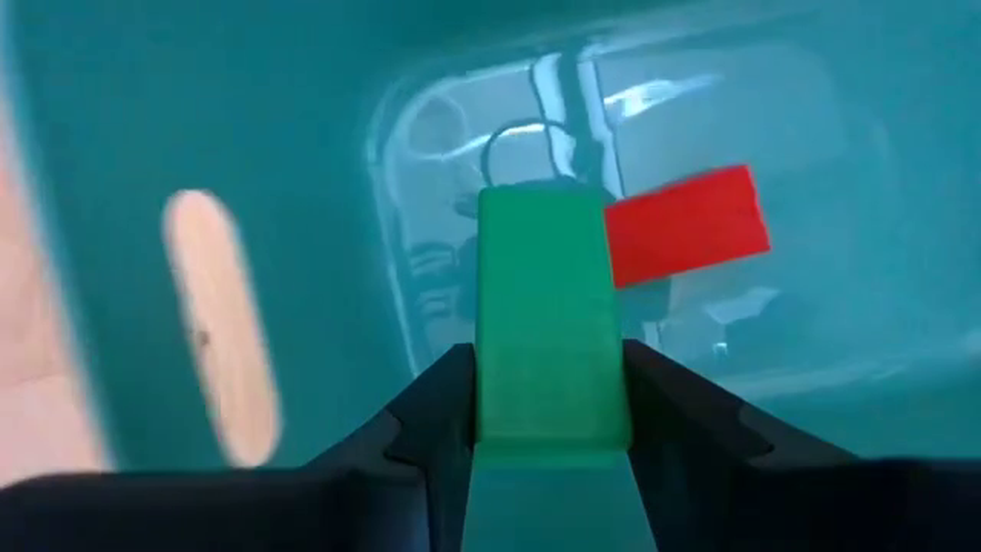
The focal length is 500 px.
Is it true that the red block @ (685, 227) is anywhere but the right half of the image?

no

Is 'go right' good advice for getting the gripper to the red block @ (685, 227), judging by the camera view?

yes

Comparing closeness to the camera, which of these claims is accurate: the red block @ (685, 227) is nearer or the green block @ (554, 419) is nearer?

the green block is nearer

